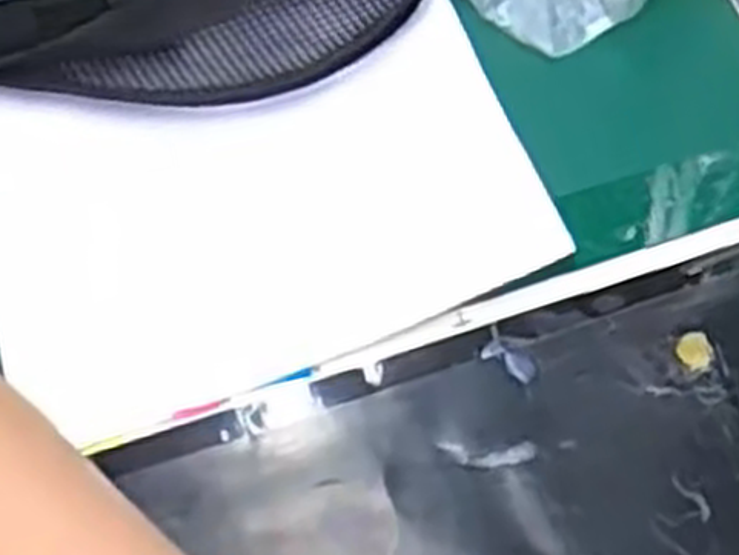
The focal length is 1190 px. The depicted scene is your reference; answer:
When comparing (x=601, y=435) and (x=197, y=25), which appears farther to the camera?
(x=197, y=25)

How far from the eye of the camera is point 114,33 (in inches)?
19.21

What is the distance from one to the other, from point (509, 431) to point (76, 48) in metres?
0.232

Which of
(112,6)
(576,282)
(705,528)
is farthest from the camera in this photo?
(112,6)

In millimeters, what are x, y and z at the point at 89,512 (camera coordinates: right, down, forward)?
(-72, 61, 337)

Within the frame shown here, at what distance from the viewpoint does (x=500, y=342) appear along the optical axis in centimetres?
41.7

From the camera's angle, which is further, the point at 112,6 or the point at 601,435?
the point at 112,6

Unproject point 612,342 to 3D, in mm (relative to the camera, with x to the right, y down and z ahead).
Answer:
(83, 22, 409)

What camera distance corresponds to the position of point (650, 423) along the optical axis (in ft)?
1.304

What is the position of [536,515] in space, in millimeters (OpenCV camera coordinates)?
(54, 76, 393)

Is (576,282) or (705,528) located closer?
(705,528)

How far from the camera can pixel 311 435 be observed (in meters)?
0.411

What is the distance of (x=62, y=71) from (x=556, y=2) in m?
0.202

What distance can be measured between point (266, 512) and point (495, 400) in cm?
8.1

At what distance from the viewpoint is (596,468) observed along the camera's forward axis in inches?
15.54

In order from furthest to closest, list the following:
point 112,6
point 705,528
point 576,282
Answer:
point 112,6, point 576,282, point 705,528

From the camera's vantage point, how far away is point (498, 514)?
39.4 cm

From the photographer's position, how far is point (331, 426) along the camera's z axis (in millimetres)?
411

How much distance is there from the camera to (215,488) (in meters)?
0.405

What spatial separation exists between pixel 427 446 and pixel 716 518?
97mm

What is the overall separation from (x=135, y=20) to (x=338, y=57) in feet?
0.268

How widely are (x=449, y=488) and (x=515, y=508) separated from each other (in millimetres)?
22

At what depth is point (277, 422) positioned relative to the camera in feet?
1.366
